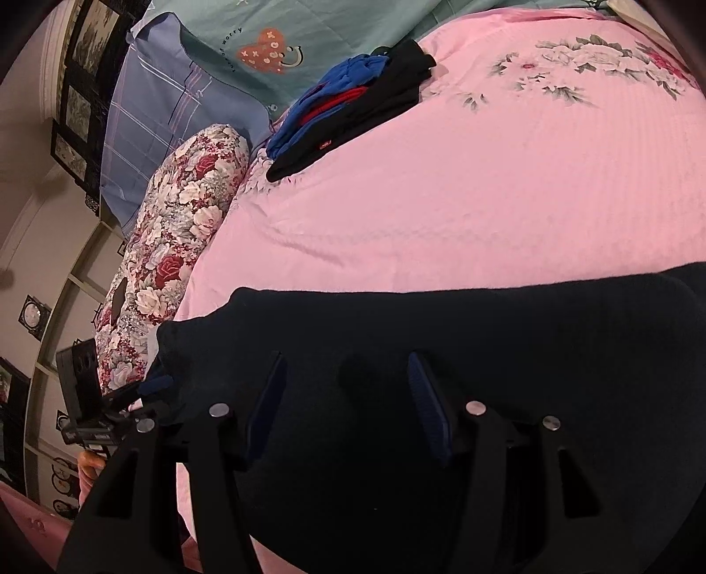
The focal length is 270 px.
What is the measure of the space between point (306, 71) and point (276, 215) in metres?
0.447

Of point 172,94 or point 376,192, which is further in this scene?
point 172,94

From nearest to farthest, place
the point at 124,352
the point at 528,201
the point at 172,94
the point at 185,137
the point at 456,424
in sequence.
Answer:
1. the point at 456,424
2. the point at 528,201
3. the point at 124,352
4. the point at 172,94
5. the point at 185,137

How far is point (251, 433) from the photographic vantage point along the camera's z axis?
0.222 feet

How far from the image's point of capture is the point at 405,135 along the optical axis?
10.20 inches

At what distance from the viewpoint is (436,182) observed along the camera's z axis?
195 mm

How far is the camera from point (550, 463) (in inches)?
1.74

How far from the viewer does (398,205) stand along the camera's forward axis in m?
0.209

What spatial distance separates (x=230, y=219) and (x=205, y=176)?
0.544 ft

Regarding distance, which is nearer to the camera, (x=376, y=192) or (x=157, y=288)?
(x=376, y=192)

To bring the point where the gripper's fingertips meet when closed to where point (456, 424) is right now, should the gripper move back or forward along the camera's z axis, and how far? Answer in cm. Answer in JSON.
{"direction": "back", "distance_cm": 6.0}

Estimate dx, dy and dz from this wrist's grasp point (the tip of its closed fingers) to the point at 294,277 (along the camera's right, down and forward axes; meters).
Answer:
(-0.052, -0.047, 0.122)

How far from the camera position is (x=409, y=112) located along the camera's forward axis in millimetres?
278

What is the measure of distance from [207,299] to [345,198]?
0.278 m

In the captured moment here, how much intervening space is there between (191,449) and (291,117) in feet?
1.461

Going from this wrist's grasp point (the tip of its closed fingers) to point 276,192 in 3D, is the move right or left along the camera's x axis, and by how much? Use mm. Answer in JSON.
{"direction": "left", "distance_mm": 119}

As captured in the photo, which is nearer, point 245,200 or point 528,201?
point 528,201

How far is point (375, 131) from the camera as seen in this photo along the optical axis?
0.306 meters

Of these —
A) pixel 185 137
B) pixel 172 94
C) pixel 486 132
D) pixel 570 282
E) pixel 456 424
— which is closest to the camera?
pixel 456 424

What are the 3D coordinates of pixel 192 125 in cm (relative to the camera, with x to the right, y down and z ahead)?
(-51.1, -52.8, 65.6)

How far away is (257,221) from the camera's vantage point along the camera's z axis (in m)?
0.407

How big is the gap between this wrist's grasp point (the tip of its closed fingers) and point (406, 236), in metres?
0.100

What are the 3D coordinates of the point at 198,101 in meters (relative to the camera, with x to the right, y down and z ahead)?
(-0.446, -0.551, 0.567)

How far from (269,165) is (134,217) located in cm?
123.5

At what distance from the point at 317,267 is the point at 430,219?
0.345 feet

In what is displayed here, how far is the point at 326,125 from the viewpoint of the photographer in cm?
34.5

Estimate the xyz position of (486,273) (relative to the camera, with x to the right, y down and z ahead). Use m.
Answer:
(0.074, -0.008, 0.134)
